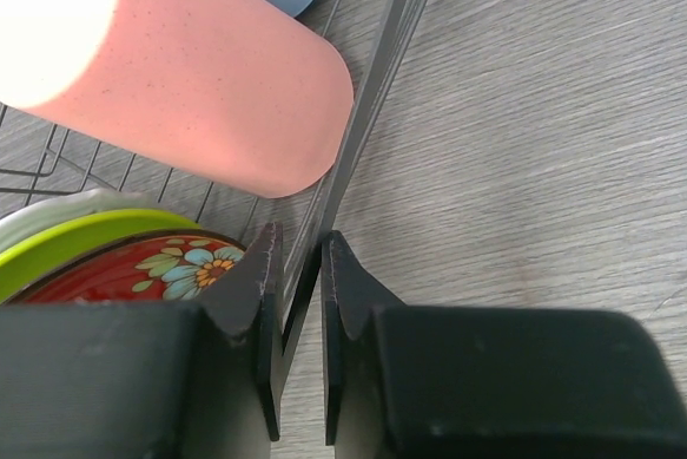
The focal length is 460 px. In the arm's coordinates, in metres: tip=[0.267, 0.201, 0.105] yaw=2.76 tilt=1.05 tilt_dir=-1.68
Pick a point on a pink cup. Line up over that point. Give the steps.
Pink cup: pixel (106, 33)
Where the gripper would land: (385, 242)
Error right in the picture: about -0.022 m
Error up in the picture: about 0.048 m
Picture right, in the arm's axes = (cos(yaw), sin(yaw)) = (cos(2.76), sin(2.76)) = (-0.928, 0.372)
Picture up, in the arm's axes = (-sin(yaw), cos(yaw)) = (-0.372, -0.928)
Move = error right * picture right + error up * picture up = -0.022 * (-0.928, 0.372) + 0.048 * (-0.372, -0.928) = (0.003, -0.053) m
New position = tip + move = (0.267, 0.201) + (0.003, -0.053) = (0.270, 0.148) m
Distance to move = sqrt(0.003^2 + (-0.053)^2) = 0.053 m
Lined up before moving (within 0.02 m)? 0.053 >= 0.02, so no
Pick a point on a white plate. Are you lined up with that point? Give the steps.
White plate: pixel (48, 212)
Where the gripper would land: (385, 242)
Error right in the picture: about -0.091 m
Error up in the picture: about 0.009 m
Picture right, in the arm's axes = (cos(yaw), sin(yaw)) = (cos(2.76), sin(2.76)) = (-0.928, 0.372)
Picture up, in the arm's axes = (-sin(yaw), cos(yaw)) = (-0.372, -0.928)
Move = error right * picture right + error up * picture up = -0.091 * (-0.928, 0.372) + 0.009 * (-0.372, -0.928) = (0.081, -0.042) m
New position = tip + move = (0.267, 0.201) + (0.081, -0.042) = (0.348, 0.159) m
Distance to move = sqrt(0.081^2 + (-0.042)^2) = 0.091 m
Lined up (within 0.02 m)? 0.091 >= 0.02, so no
